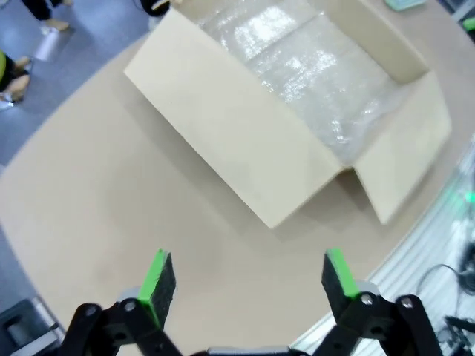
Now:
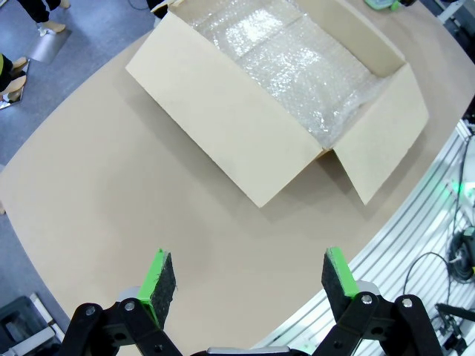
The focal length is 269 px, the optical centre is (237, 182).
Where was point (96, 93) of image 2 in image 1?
[94, 98]
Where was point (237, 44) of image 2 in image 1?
[247, 44]
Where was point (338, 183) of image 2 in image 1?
[354, 200]
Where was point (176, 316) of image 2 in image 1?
[180, 337]
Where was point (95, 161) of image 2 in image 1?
[93, 172]
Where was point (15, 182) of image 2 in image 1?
[10, 192]
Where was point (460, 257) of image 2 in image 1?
[470, 269]
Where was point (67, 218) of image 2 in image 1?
[65, 232]
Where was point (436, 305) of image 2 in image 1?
[445, 317]
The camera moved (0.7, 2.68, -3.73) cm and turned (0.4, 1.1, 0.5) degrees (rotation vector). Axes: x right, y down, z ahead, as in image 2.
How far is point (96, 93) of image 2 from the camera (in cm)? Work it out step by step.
Same point in image 1: (94, 98)
Lens distortion: too large to triangulate
Depth ≈ 46.0 cm
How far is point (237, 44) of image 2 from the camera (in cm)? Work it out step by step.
Same point in image 1: (247, 44)
Lens distortion: too large to triangulate
Depth ≈ 46.7 cm
